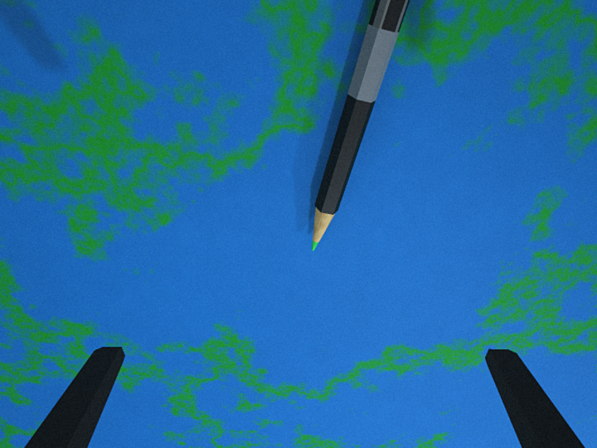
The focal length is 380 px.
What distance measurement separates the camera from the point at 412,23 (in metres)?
0.111

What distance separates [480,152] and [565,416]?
8.27 inches

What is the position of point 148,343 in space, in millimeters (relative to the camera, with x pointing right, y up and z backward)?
(-75, -60, -191)

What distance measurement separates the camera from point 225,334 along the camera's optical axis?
188 mm

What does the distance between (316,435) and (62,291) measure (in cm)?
17.7

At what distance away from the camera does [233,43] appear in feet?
0.371

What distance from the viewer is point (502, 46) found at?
11.5 centimetres

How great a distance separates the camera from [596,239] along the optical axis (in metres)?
0.159

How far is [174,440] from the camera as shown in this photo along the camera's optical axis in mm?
247

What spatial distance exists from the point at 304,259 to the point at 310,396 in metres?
0.104

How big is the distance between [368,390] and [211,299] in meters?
0.111

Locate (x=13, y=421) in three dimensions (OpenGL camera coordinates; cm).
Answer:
(-17.3, -12.0, -23.0)

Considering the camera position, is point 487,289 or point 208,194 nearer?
point 208,194

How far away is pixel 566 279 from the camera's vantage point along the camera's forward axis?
0.172 m

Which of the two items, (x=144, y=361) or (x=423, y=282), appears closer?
(x=423, y=282)

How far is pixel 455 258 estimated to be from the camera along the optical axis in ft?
0.536

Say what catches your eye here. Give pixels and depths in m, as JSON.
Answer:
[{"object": "pencil", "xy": [357, 108], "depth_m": 0.116}]

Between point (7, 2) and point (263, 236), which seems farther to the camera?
point (263, 236)
